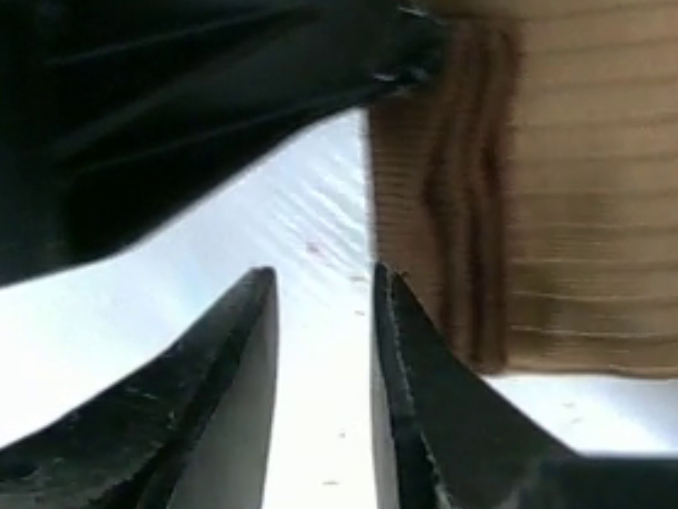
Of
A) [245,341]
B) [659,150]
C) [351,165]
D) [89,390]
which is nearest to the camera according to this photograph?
[245,341]

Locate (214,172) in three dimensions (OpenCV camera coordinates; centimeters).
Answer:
(-1.9, -1.3, 15.0)

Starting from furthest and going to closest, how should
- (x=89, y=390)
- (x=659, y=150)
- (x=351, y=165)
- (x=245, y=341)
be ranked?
(x=89, y=390), (x=351, y=165), (x=659, y=150), (x=245, y=341)

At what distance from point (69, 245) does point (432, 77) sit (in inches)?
2.97

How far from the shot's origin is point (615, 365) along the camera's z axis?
176mm

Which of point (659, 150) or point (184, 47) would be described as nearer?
point (184, 47)

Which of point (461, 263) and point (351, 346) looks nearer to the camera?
point (461, 263)

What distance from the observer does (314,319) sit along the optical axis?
21.8cm

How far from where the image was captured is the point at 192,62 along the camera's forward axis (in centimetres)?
13.3

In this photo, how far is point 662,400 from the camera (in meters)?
0.18

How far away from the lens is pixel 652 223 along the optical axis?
0.17m

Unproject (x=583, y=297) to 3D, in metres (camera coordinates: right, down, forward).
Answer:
(0.045, 0.008, 0.175)

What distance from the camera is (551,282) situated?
17.7 centimetres

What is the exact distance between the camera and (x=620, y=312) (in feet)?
0.57

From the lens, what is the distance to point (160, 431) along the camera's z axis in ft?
0.29

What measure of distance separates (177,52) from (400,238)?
69 mm

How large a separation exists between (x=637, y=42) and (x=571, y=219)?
0.03 metres

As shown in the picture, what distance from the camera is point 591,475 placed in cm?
3.4

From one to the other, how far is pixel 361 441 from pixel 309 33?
0.11 m

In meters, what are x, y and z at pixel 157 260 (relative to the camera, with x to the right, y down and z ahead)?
(-0.044, 0.001, 0.236)

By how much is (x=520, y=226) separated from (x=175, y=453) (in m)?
0.11
